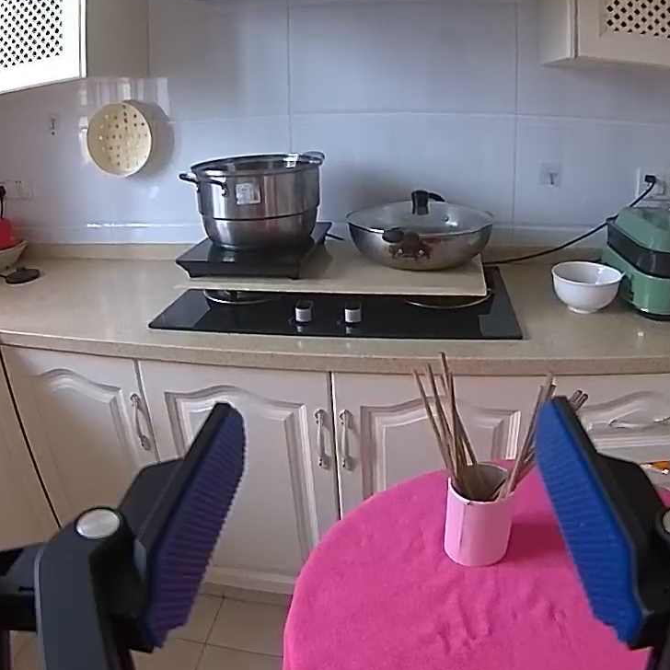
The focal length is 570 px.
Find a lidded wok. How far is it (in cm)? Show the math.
Location: (420, 232)
Endpoints: (347, 219), (486, 242)
Size in the image = √((486 − 347)² + (242 − 219)²) = 141 px
Physical size ≈ 30.4 cm
Distance from the camera = focal length × physical size / size in the image = 570 × 30.4 / 141 = 122.9 cm
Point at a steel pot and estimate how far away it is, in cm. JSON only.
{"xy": [259, 200], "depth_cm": 115.3}
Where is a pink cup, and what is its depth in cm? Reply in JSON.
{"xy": [477, 522], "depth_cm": 60.0}
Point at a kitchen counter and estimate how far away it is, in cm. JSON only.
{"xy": [613, 338], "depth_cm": 105.1}
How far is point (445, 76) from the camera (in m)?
1.408
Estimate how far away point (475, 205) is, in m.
1.501
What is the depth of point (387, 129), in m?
1.461
